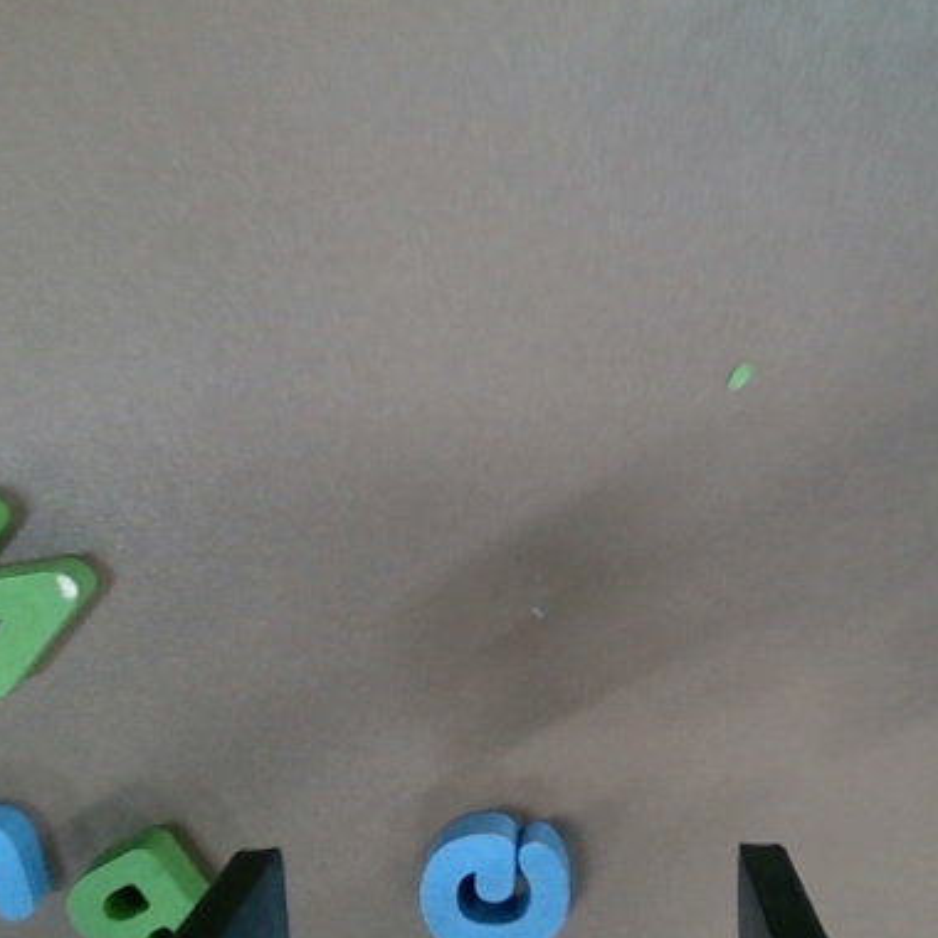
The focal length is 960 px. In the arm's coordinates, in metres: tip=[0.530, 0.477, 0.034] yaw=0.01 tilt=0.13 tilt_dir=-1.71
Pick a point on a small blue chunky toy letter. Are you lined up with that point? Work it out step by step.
Small blue chunky toy letter: at (499, 882)
Spot straight below the gripper: (523, 773)
Error right in the picture ≈ -0.005 m
Error up in the picture ≈ -0.020 m
Picture right, in the arm's axes = (cos(yaw), sin(yaw)) = (cos(0.01), sin(0.01)) = (1.000, 0.010)
Picture up, in the arm's axes = (-sin(yaw), cos(yaw)) = (-0.010, 1.000)
Move = error right × picture right + error up × picture up = -0.005 × (1.000, 0.010) + (-0.020) × (-0.010, 1.000) = (-0.005, -0.020) m
New position = tip + move = (0.530, 0.477) + (-0.005, -0.020) = (0.525, 0.457) m
Distance to move = √((-0.005)² + (-0.020)²) = 0.021 m
Lined up (within 0.02 m)? 0.021 ≥ 0.02, so no
